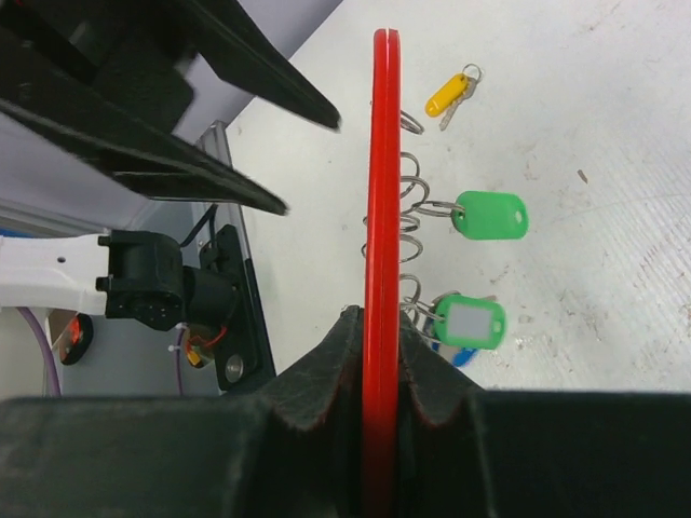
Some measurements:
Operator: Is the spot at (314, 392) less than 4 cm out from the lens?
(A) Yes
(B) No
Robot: (B) No
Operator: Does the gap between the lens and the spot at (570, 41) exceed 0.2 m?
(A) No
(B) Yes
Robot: (B) Yes
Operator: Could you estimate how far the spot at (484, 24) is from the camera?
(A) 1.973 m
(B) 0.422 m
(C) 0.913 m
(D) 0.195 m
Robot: (B) 0.422 m
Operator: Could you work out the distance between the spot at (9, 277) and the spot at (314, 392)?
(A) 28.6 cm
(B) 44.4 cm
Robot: (B) 44.4 cm
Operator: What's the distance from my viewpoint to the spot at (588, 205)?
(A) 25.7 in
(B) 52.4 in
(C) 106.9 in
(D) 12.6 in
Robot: (D) 12.6 in
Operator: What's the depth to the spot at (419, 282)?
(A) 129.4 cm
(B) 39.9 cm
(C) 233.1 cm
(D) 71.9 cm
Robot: (B) 39.9 cm
